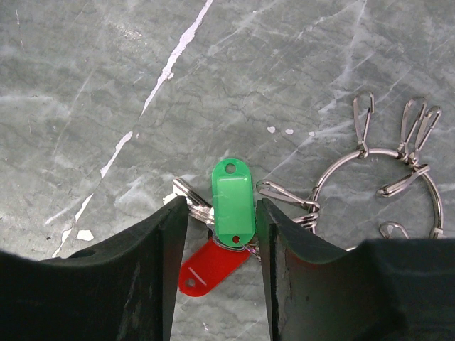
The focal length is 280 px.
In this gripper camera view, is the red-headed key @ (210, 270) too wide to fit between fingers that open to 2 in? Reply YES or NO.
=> NO
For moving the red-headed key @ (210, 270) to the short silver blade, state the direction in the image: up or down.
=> up
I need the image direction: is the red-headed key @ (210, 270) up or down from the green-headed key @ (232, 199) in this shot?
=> down
